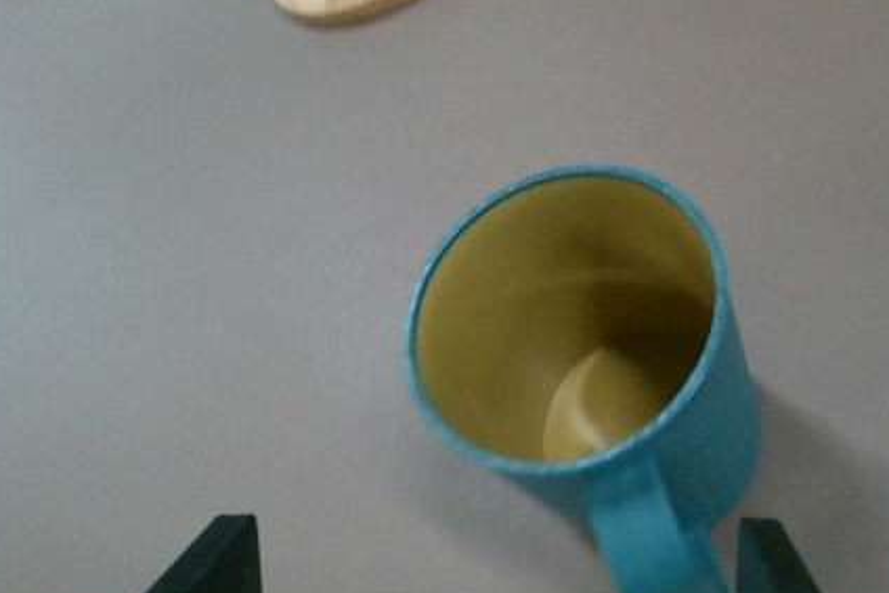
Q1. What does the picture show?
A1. An empty blue mug with a yellow inside stands on a plain grey surface, with dark gripper tips at the bottom and part of a tan, rounded object at the top.

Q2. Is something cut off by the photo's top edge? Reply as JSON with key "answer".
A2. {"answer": "yes"}

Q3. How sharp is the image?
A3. Somewhat soft and grainy

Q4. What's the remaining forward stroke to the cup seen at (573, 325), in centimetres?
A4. 10.7

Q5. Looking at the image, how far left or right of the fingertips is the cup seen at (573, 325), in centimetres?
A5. right 1.8

